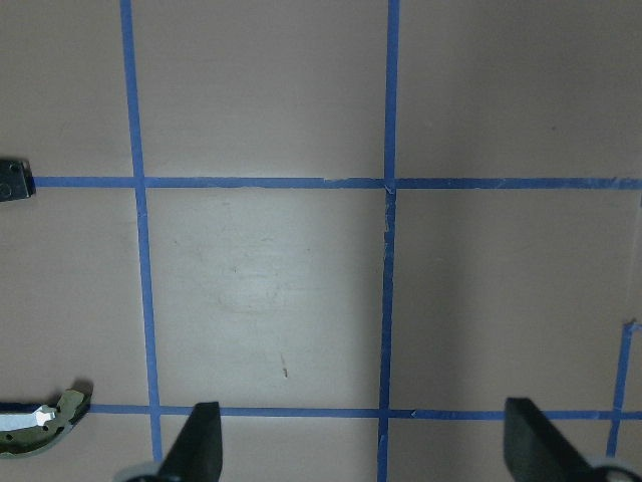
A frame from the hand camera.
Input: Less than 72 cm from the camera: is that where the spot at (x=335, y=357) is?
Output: Yep
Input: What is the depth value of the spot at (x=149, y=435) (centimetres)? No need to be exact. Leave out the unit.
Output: 50
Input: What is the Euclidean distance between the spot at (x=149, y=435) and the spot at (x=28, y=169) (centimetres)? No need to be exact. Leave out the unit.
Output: 30
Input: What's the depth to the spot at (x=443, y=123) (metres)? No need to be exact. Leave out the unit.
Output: 0.43
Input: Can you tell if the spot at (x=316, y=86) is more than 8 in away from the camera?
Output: Yep
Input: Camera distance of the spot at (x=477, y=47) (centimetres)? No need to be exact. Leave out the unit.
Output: 42
